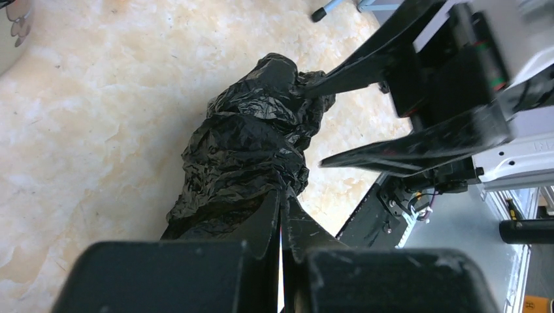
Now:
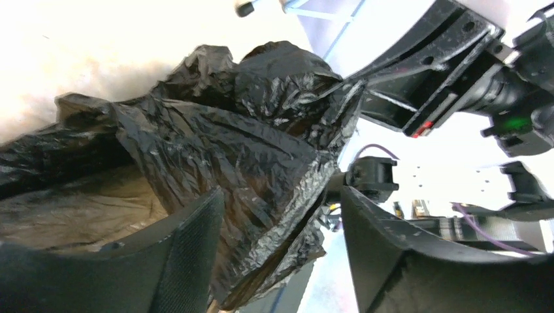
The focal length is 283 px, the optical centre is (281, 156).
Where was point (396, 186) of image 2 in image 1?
[480, 170]
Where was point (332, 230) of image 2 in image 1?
[417, 219]
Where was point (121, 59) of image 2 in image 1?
[220, 67]
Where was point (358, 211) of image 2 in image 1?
on the gripper
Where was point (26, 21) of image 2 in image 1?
[164, 48]
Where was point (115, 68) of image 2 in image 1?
[216, 73]
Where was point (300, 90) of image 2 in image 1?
moved
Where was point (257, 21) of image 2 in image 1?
[331, 24]
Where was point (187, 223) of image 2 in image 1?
on the gripper
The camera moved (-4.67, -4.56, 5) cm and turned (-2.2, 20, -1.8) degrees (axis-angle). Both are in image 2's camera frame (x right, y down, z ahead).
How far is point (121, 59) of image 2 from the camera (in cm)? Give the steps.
In image 1: (220, 67)
Lens distortion: small
Corrected for the turn = (220, 67) rotated by (2.2, -20, 1.8) degrees = (105, 36)
Shift in y = 36 - 59 = -23 px
Pixels from centre = 36 - 156 = -120 px
Depth = (focal length · move down - pixels from centre · move ahead) / shift = (283 · (-4.56) - (-120) · 5) / (-23) = (-1290.48 - (-600)) / (-23) = -690.48 / (-23) = 30.0 cm
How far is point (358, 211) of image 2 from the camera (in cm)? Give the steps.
In image 1: it moves with the camera, so can't triangulate
Depth by eye ≈ 11.2 cm
